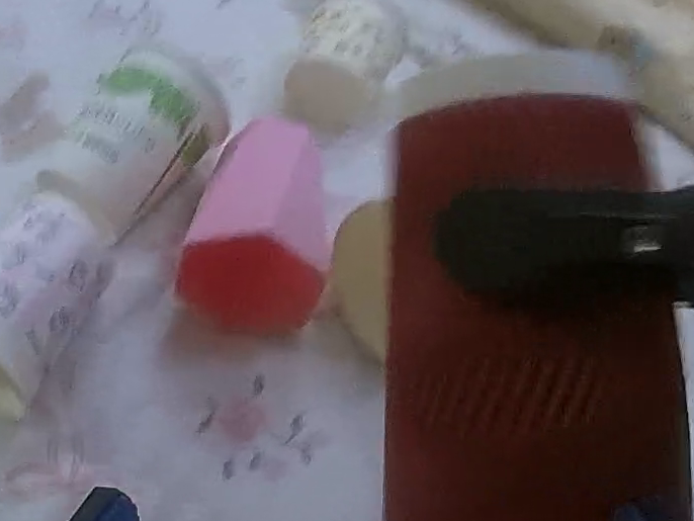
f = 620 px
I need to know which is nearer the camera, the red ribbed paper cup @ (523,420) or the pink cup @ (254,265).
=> Should be the red ribbed paper cup.
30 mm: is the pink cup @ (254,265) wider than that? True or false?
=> true
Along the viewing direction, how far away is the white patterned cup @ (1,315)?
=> Depth: 18.9 cm.
